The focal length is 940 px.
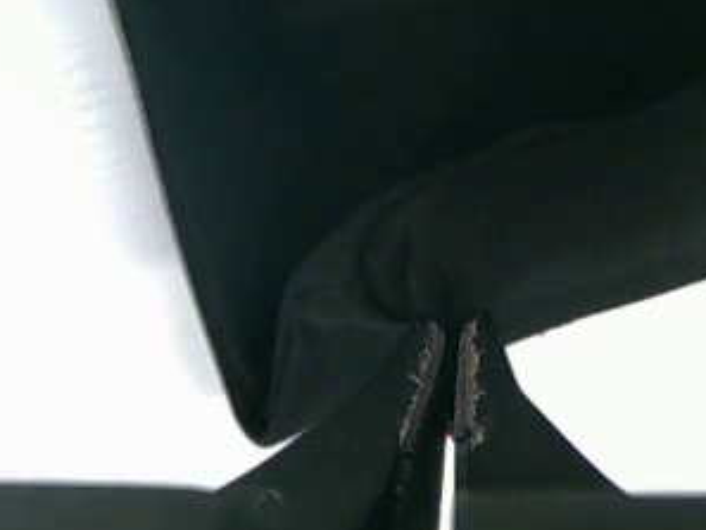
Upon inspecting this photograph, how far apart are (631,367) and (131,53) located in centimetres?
22.7

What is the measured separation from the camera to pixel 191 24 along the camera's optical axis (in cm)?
18.5

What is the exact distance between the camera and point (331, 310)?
193 millimetres

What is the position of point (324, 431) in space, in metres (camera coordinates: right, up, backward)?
(-0.003, -0.017, -0.097)

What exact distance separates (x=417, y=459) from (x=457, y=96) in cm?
14.5

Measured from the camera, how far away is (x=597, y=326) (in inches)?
12.35

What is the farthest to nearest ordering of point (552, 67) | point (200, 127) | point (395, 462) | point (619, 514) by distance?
1. point (552, 67)
2. point (200, 127)
3. point (395, 462)
4. point (619, 514)

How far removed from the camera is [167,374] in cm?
23.8

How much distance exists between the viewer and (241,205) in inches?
8.29

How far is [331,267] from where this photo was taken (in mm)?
193

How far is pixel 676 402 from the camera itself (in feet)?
1.221

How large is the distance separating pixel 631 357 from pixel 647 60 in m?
0.130

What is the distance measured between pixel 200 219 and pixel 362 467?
0.129m

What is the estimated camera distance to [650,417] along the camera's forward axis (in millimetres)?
367

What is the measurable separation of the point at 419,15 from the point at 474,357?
110 millimetres

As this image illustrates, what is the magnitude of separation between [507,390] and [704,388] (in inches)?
11.83

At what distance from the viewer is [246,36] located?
191 millimetres

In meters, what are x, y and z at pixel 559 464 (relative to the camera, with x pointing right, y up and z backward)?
(0.019, -0.018, -0.085)

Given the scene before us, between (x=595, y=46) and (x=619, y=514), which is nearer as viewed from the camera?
(x=619, y=514)

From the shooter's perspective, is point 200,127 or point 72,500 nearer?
point 72,500

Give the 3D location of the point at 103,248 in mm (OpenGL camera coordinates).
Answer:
(-53, 4, -210)

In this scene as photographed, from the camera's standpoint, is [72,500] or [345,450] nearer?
[72,500]

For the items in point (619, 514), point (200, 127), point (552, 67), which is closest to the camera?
point (619, 514)
